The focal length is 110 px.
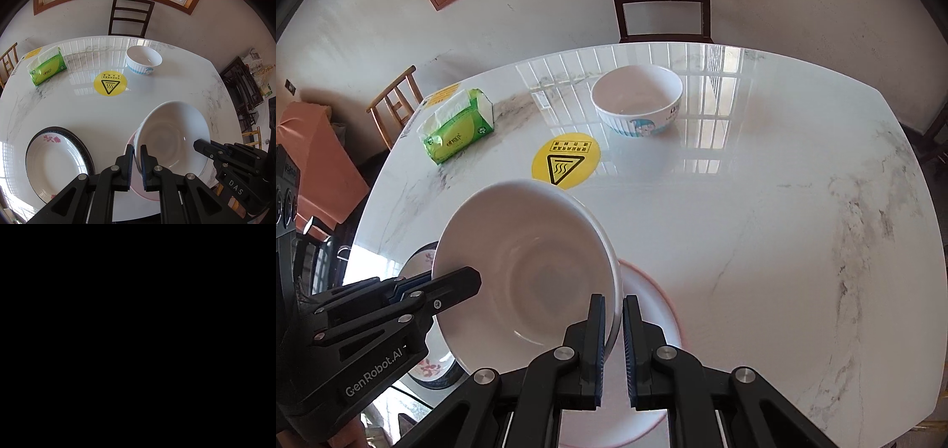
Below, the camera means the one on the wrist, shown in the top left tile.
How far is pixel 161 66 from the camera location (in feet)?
1.20

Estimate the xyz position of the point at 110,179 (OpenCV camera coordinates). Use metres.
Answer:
(-0.018, 0.042, 0.064)

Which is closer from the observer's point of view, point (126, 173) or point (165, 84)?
point (126, 173)

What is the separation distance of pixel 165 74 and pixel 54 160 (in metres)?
0.43

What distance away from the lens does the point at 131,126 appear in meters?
0.26

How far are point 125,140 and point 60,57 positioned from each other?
1.042 ft

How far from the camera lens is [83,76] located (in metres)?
0.28

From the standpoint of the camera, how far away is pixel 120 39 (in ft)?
1.27

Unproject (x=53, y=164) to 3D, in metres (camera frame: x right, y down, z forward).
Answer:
(-0.192, 0.105, 0.172)

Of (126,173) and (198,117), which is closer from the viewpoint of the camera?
(126,173)

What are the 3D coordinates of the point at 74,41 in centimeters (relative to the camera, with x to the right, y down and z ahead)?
(-28.7, -36.6, 33.5)

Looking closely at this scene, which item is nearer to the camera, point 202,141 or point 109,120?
point 202,141

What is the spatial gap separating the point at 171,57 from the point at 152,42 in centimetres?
13.1

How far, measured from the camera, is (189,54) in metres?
0.48

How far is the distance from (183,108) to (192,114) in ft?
0.06

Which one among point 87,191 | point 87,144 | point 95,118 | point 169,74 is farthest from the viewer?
point 169,74

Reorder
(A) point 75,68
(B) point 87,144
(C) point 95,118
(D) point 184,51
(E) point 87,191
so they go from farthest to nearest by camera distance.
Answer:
(D) point 184,51 > (A) point 75,68 > (C) point 95,118 > (B) point 87,144 > (E) point 87,191

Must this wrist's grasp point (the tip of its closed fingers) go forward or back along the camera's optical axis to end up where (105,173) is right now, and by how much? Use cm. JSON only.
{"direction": "back", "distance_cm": 6.1}

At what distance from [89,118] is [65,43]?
1.449 ft

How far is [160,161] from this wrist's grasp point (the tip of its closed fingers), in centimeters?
5.1

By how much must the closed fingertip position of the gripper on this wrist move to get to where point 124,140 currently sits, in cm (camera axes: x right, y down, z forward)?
(-2.5, 1.4, 11.2)

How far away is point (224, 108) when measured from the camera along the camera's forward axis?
393 millimetres

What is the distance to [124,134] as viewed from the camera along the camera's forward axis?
0.25 m

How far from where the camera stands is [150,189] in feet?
0.21

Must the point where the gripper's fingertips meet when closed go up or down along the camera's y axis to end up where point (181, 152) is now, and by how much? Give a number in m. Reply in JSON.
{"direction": "down", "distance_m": 0.019}

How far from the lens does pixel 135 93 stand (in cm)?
29.3

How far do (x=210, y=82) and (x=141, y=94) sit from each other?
0.42 m
